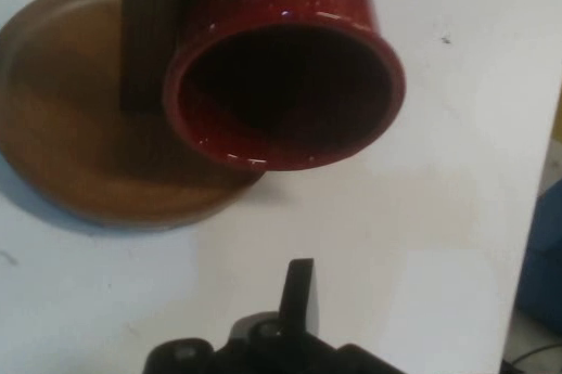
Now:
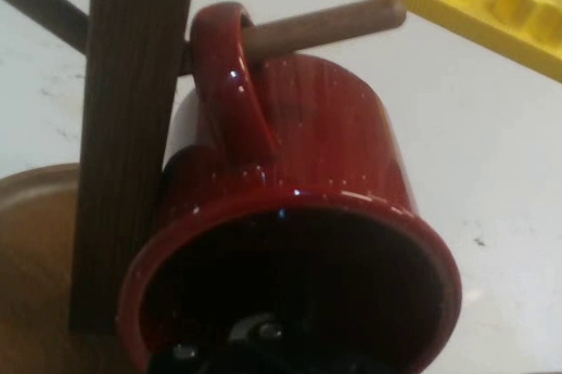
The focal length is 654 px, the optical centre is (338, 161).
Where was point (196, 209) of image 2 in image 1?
[211, 25]
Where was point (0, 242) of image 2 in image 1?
[56, 45]
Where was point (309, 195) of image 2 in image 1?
[293, 15]
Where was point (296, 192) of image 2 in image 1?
[283, 12]
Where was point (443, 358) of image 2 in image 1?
[406, 132]
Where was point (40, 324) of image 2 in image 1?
[99, 107]
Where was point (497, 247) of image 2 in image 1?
[460, 45]
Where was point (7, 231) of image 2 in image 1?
[60, 36]
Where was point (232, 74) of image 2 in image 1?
out of view
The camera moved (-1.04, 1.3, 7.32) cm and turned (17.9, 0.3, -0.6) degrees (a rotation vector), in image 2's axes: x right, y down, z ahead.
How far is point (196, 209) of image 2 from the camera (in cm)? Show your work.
In image 1: (211, 25)
Lens distortion: small
Corrected for the turn = (211, 25) rotated by (-17.9, -0.3, 0.6) degrees = (210, 230)
Disparity in y = 230 − 209 = 21 px
Pixels from centre = 230 − 161 = 69 px
Depth = (focal length × move down − pixels from centre × move ahead) ÷ disparity = (654 × 1.3 − 69 × 7.32) ÷ 21 = (850.2 − 505.08) ÷ 21 = 345.12 ÷ 21 = 16.4 cm
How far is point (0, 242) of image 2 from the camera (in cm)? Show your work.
In image 1: (56, 45)
Lens distortion: small
Corrected for the turn = (56, 45) rotated by (-17.9, -0.3, 0.6) degrees = (54, 248)
Disparity in x = 54 − 0 = 54 px
Pixels from centre = 54 − 338 = -284 px
Depth = (focal length × move right − pixels from centre × move ahead) ÷ disparity = (654 × (-1.04) − (-284) × 7.32) ÷ 54 = (-680.16 − (-2078.88)) ÷ 54 = 1398.72 ÷ 54 = 25.9 cm
